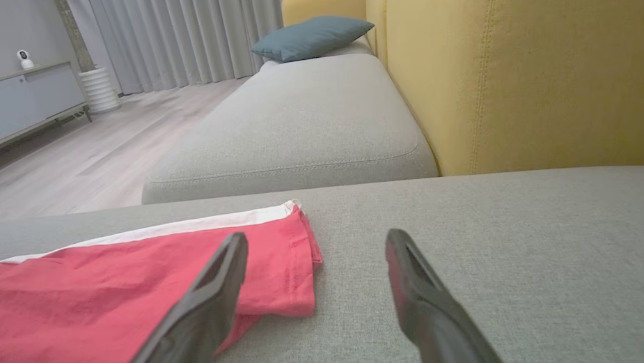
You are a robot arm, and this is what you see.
camera to point (165, 41) distance pls
[centimeters]
362.5 cm
Estimate the camera's range to point (17, 297). [centimeters]
21.8 cm
What's farther from the viewpoint: point (56, 75) or point (12, 253)?
point (56, 75)
Give me the range from the camera to point (619, 20). [centimeters]
41.5 cm
Given point (274, 105) and point (170, 114), return the one closer to the camera.
point (274, 105)
